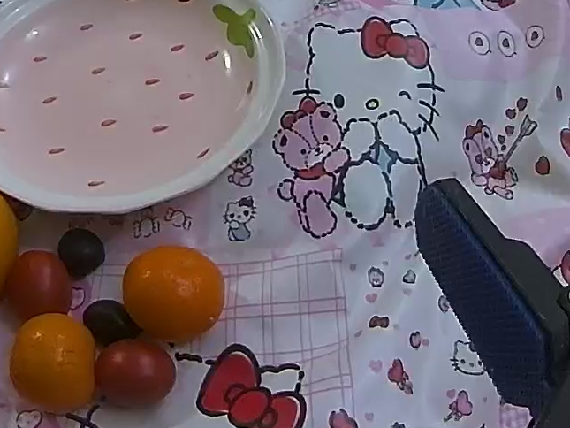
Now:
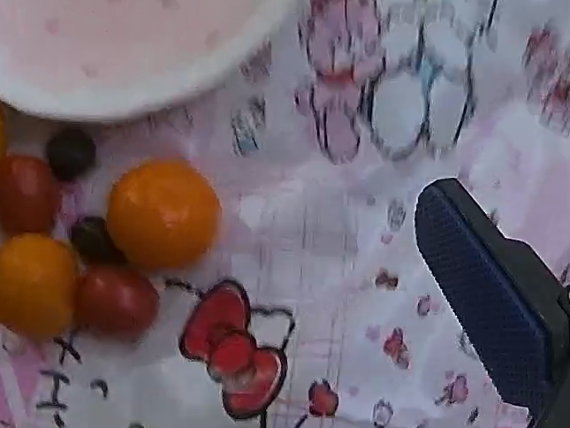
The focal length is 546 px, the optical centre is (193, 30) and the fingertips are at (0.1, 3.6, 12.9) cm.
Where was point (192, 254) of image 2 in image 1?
[202, 324]
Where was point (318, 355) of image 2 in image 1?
[332, 389]
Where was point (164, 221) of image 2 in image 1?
[178, 289]
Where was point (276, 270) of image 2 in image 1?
[278, 333]
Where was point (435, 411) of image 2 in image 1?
out of view
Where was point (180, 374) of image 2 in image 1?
out of view
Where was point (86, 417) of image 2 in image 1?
out of view
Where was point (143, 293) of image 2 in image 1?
[161, 360]
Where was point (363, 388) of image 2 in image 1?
[377, 413]
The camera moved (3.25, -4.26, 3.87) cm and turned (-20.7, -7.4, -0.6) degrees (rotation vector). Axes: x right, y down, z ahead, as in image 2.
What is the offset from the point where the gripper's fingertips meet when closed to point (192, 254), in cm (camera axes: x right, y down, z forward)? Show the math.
Same point in image 1: (202, 324)
Lens distortion: too large to triangulate
Estimated depth ≈ 19.0 cm
Right of the camera ≈ 0.0 cm
Down from the camera ≈ 8.2 cm
From the fingertips = (right, down, depth) − fingertips = (0.0, 8.2, 19.0) − (0.1, 3.6, 12.9) = (-0.1, 4.6, 6.1) cm
If I closed now, would that point be between the fingertips? no
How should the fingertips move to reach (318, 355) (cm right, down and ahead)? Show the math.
Same point in image 1: (332, 389)
Lens distortion: too large to triangulate
Estimated depth ≈ 16.2 cm
Right of the camera ≈ 4.4 cm
Down from the camera ≈ 11.3 cm
From the fingertips = (right, down, depth) − fingertips = (4.4, 11.3, 16.2) − (0.1, 3.6, 12.9) = (4.3, 7.7, 3.3) cm
If I closed now, would that point be between the fingertips? no
